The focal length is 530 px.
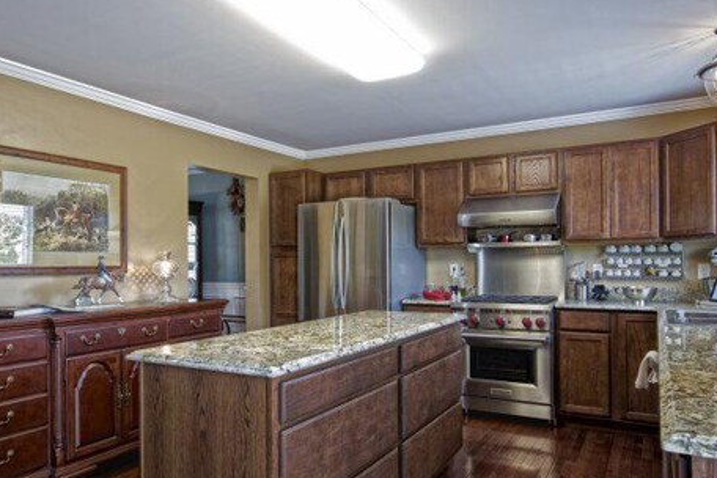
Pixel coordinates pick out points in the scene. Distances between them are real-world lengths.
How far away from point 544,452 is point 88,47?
3.72m

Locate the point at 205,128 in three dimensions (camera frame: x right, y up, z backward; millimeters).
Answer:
(-1321, 949, -4603)

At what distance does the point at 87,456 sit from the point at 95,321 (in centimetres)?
76

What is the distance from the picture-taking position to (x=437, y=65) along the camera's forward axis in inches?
133

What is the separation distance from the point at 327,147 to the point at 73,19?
10.5 ft

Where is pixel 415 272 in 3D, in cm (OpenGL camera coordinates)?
(54, -32, -504)

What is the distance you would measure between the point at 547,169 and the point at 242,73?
8.55 feet

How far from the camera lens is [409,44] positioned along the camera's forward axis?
9.90 feet

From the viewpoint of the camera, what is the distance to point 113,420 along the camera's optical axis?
3091 mm

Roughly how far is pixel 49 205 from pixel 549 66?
10.7 ft

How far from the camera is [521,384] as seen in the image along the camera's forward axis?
13.7 ft

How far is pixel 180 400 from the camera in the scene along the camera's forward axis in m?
1.80

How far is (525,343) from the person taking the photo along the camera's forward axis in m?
4.14

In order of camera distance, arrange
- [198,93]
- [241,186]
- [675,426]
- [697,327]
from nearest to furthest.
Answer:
[675,426], [697,327], [198,93], [241,186]

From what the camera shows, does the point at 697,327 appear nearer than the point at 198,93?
Yes

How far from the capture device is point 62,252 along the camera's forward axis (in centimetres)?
341

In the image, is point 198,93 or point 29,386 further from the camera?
point 198,93

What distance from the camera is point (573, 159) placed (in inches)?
173

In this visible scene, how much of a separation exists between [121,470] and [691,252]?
438 cm

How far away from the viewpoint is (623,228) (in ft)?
13.8

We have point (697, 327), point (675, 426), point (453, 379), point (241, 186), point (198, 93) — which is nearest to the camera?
point (675, 426)

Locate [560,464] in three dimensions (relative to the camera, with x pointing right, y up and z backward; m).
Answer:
(1.25, -1.40, -3.28)

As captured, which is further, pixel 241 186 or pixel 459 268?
pixel 241 186
